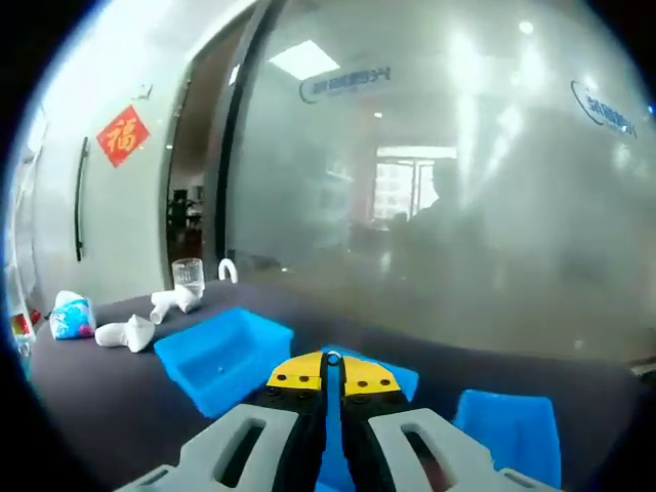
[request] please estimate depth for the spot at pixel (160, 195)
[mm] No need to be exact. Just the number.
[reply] 1060
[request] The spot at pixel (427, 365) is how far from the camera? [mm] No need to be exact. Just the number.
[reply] 287
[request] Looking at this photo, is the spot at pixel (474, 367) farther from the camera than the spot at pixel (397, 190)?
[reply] No
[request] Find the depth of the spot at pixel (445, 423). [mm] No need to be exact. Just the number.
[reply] 47
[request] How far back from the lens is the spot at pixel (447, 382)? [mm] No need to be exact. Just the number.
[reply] 242
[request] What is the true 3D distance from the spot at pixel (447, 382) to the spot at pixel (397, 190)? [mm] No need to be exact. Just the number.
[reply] 329
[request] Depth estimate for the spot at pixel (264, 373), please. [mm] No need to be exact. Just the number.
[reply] 225
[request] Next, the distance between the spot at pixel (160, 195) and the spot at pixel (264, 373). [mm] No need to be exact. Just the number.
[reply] 1493
